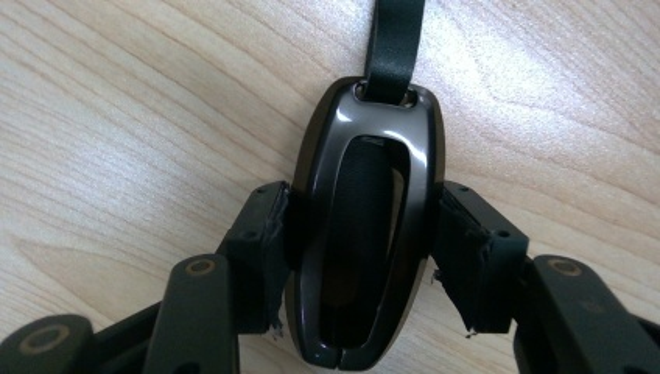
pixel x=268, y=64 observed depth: 9.8 centimeters.
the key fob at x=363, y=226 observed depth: 8.1 centimeters.
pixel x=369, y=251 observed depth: 8.3 centimeters.
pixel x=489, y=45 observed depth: 9.6 centimeters.
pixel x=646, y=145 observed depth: 10.2 centimeters.
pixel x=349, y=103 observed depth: 7.4 centimeters.
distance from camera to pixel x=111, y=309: 12.0 centimeters.
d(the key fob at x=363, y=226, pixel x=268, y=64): 5.5 centimeters.
